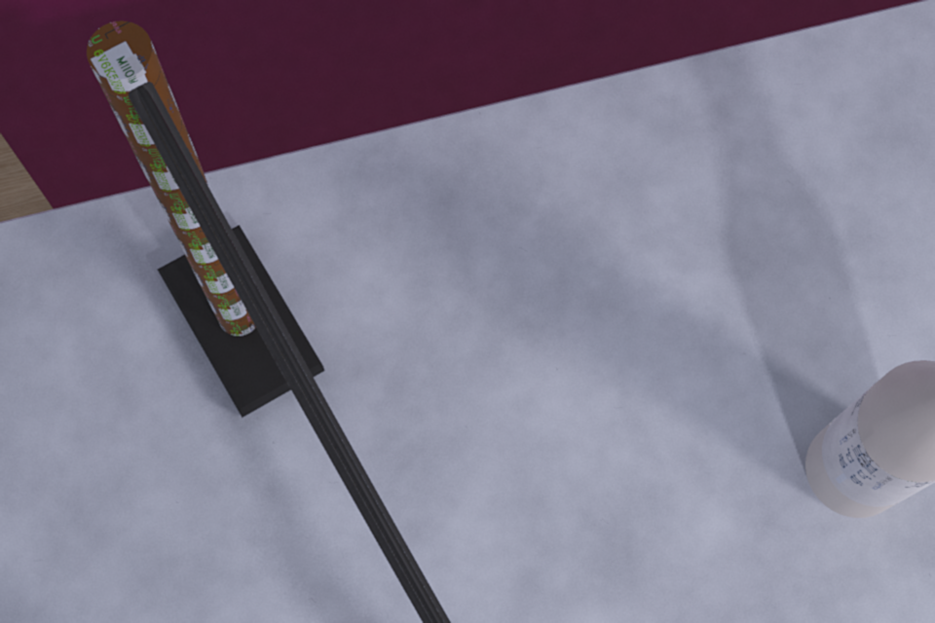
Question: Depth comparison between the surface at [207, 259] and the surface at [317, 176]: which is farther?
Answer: The surface at [317, 176]

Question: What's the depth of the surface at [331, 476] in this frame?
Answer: 86.8 cm

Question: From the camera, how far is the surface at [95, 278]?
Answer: 90.3 cm

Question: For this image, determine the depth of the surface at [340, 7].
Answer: 128.7 cm

